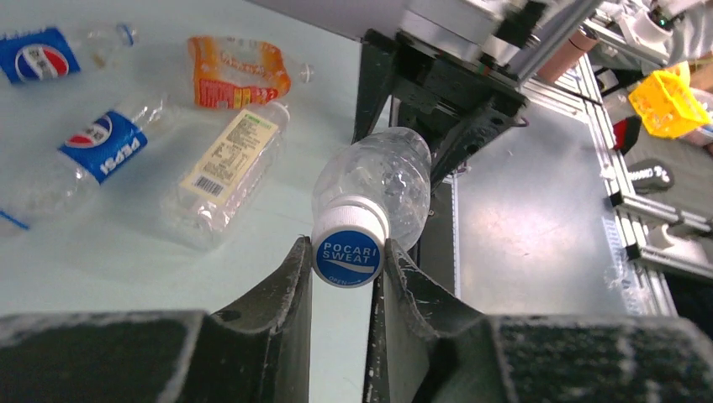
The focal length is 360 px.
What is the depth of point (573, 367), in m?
0.030
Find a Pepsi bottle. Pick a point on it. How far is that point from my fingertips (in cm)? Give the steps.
Where the fingertips would meet: pixel (353, 245), depth ≈ 14.9 cm
Pepsi bottle: pixel (53, 52), depth ≈ 45.1 cm
Forward = object depth − fingertip depth = 45.1 − 14.9 = 30.2 cm
Right of the fingertips ≈ -38.3 cm
Down from the fingertips ≈ -20.7 cm
Total distance = √(forward² + right² + down²) = √(30.2² + (-38.3)² + (-20.7)²) = 53.0 cm
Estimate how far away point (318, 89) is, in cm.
63.9
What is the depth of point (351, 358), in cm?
44.2
